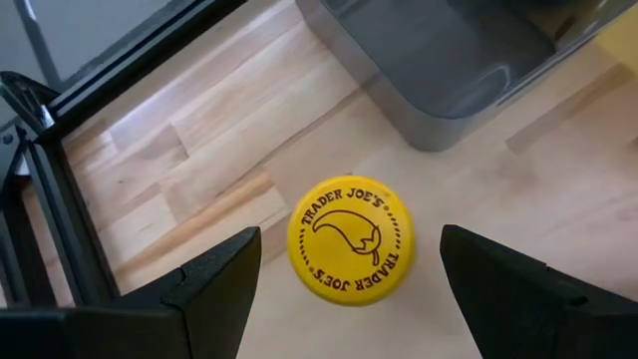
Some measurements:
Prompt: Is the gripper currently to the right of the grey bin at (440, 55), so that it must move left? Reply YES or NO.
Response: NO.

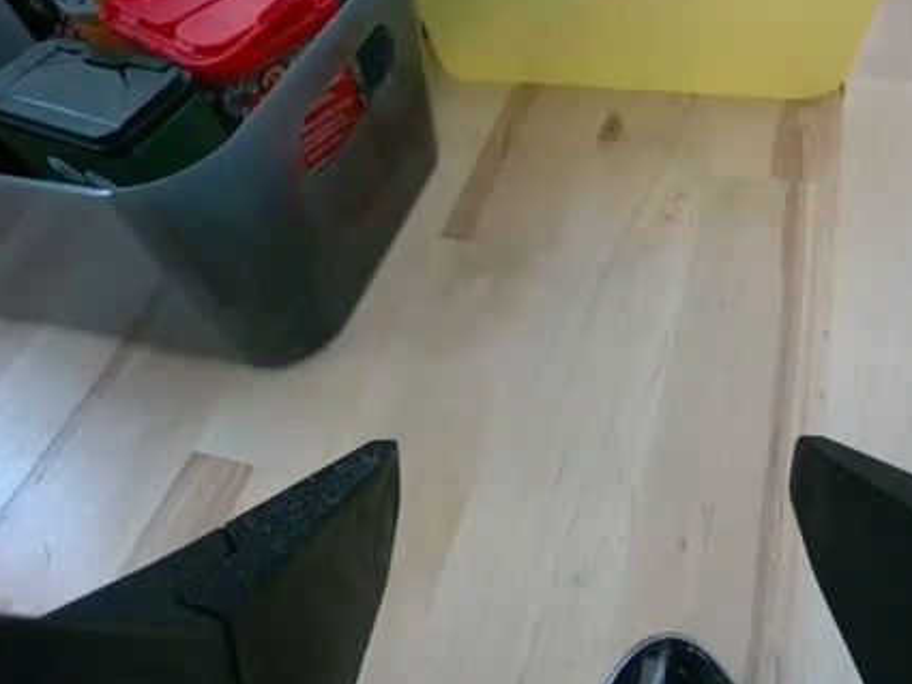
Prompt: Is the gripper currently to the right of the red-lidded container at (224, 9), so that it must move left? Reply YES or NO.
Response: YES.

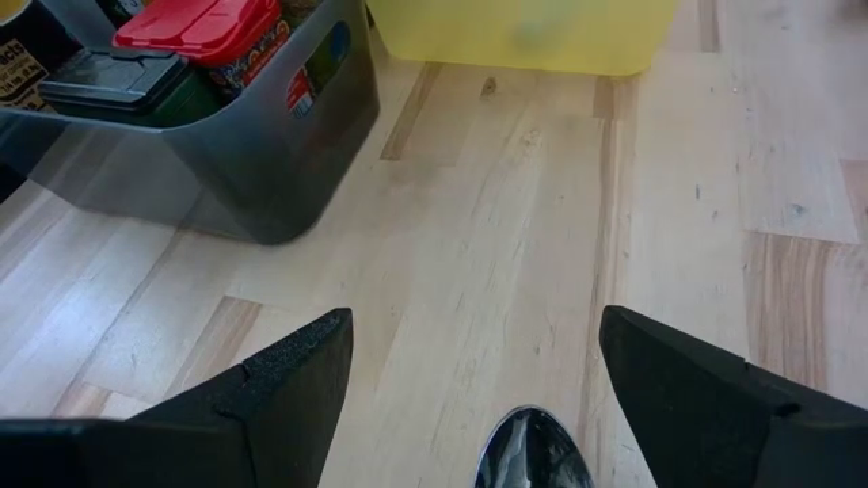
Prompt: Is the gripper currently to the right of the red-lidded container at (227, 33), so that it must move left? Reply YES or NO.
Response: YES.

